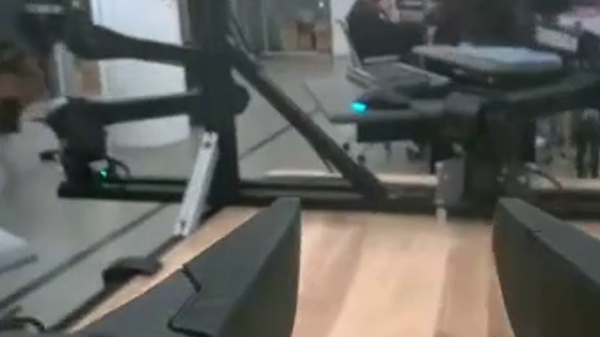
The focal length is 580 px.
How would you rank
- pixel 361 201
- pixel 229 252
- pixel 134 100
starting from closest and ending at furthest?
pixel 229 252 → pixel 361 201 → pixel 134 100

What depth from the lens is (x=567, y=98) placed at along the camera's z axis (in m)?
0.771

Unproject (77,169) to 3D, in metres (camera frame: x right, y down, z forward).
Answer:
(-0.339, -0.001, 0.909)

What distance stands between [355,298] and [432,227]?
19.9cm

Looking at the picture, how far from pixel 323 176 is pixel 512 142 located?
11.90 inches

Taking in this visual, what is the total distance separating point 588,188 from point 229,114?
0.500 metres

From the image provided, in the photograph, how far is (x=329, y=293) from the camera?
575 mm

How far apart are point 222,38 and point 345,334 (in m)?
0.456

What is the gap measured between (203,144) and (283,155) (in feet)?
0.487

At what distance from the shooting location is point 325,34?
4.453 m

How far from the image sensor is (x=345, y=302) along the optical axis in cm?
55.8

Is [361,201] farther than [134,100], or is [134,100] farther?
[134,100]

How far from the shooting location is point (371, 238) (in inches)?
27.53

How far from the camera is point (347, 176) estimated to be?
2.615ft

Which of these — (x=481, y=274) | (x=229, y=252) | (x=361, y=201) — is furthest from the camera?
(x=361, y=201)

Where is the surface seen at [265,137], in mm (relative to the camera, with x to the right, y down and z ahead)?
(-52, -49, 895)

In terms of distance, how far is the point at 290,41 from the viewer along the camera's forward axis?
14.905 ft

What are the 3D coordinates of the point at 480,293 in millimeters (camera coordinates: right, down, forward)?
(174, 120, 552)

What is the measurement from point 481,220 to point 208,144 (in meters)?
0.385

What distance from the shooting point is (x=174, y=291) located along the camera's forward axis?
0.232 feet

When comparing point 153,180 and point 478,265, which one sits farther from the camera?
point 153,180

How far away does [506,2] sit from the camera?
21.95 inches
